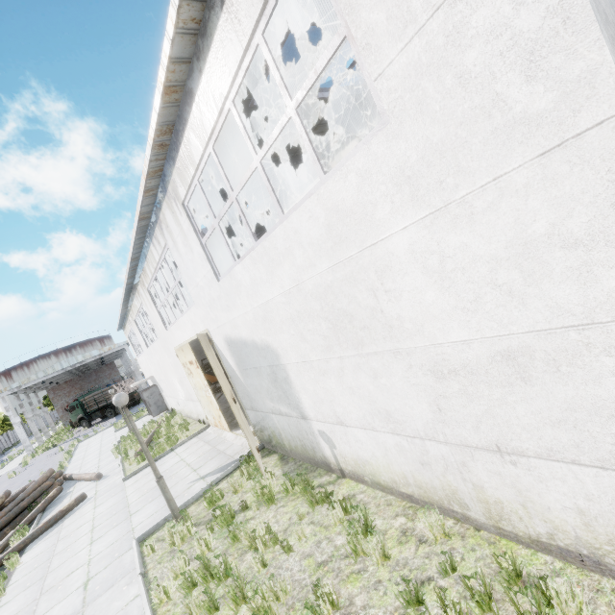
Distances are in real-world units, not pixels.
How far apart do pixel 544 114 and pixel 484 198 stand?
64 centimetres

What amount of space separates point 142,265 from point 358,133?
10400 mm

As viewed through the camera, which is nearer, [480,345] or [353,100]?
[480,345]

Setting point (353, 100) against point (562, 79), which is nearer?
point (562, 79)

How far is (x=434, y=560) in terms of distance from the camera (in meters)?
3.89

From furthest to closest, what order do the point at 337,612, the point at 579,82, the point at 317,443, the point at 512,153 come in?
the point at 317,443 > the point at 337,612 > the point at 512,153 > the point at 579,82

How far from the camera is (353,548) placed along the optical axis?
4.49 meters

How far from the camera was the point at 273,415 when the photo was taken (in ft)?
26.3

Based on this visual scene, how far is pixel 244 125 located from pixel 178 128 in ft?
7.57

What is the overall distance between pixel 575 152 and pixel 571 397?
1.98 meters

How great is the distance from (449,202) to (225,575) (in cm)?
643

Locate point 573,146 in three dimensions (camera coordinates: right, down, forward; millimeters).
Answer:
(1809, -1096, 2094)

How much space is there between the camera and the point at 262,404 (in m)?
8.29

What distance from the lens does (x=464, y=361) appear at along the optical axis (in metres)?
3.30

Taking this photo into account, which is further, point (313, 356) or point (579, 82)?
point (313, 356)

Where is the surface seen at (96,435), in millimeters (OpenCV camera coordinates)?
(-19528, 11877, 28469)

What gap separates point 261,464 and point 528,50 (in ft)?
27.8

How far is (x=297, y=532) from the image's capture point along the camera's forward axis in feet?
17.0

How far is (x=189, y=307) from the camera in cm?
1028

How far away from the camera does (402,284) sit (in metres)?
3.54

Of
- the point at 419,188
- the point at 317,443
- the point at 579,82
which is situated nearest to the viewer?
the point at 579,82

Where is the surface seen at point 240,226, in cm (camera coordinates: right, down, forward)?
(-357, -434, 1645)

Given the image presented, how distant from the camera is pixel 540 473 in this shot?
312cm
